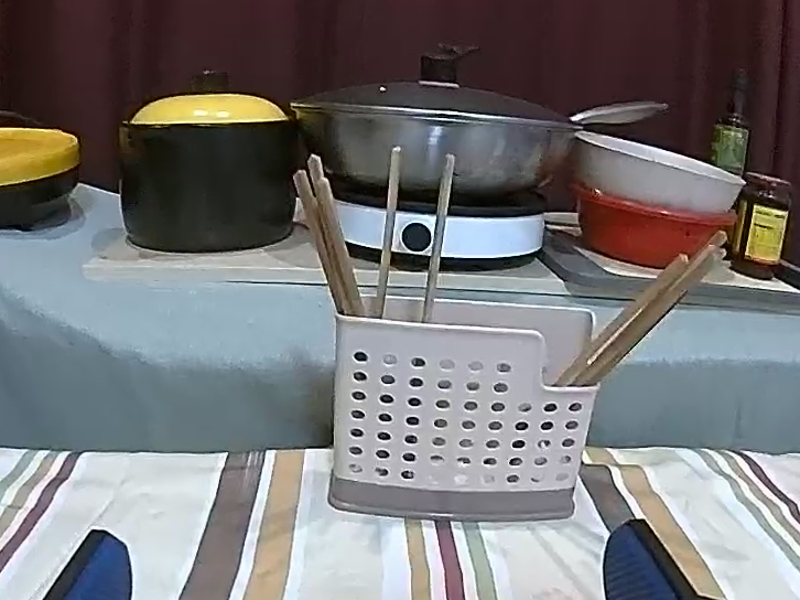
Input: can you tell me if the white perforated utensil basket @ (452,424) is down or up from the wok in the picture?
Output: down
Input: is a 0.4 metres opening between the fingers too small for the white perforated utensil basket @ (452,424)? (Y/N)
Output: N
